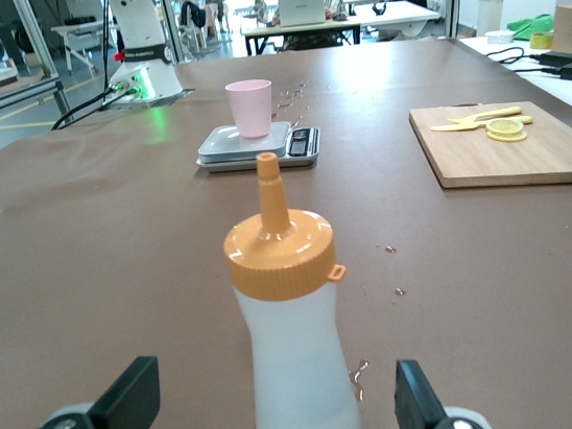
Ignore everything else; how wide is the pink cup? approximately 6.5 cm
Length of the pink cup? approximately 10.1 cm
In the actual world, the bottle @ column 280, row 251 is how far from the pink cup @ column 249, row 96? approximately 51.4 cm
